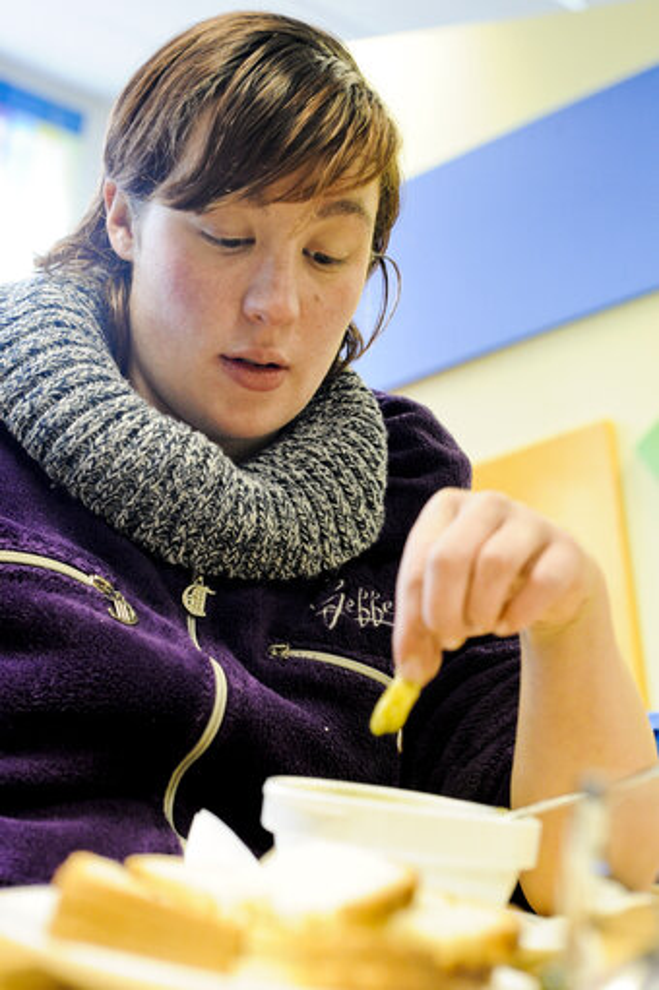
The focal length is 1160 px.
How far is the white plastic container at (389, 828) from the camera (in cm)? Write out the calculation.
Endpoints: (263, 796), (535, 864)
Real size ≈ 10.9 cm
Size in pixels = √((535 - 263)² + (864 - 796)²) = 280 px
Depth = focal length × real size / size in pixels = 1160 × 10.9 / 280 = 45.2 cm
